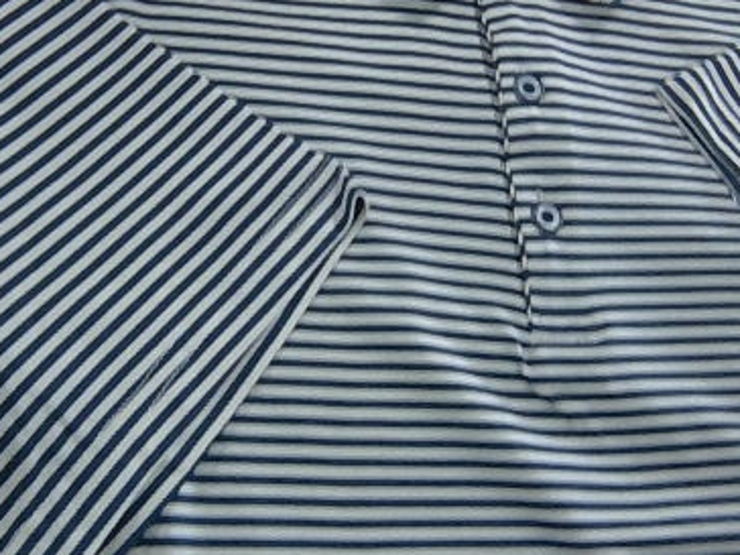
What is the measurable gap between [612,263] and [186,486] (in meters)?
0.167

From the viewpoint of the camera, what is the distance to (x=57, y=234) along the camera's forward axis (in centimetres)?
29.5

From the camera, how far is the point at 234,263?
0.309 meters

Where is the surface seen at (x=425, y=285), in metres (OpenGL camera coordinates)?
(0.019, -0.003, -0.324)

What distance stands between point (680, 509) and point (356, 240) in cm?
13.8

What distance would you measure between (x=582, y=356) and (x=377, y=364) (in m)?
0.072

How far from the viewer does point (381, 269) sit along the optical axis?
0.321 meters

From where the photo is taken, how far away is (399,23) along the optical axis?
356mm

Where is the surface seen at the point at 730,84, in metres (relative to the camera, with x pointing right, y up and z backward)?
(0.143, 0.077, -0.383)

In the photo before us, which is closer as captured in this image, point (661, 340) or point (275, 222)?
point (275, 222)

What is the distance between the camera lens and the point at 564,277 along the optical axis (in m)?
0.336

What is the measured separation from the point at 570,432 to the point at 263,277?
113 millimetres

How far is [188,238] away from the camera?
0.308 metres

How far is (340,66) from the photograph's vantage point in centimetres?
34.3

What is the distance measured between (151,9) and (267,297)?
0.115 metres

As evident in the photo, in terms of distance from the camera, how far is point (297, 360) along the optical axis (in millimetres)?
304

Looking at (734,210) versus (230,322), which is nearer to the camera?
(230,322)

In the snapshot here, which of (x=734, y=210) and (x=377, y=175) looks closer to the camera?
(x=377, y=175)

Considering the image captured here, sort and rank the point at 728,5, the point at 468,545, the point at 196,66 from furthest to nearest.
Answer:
the point at 728,5
the point at 196,66
the point at 468,545

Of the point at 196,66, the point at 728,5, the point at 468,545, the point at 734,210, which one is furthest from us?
the point at 728,5

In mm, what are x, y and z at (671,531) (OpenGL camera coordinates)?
(98, -82, -320)

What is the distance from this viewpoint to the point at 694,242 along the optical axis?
1.163 feet

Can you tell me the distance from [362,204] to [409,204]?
0.065ft
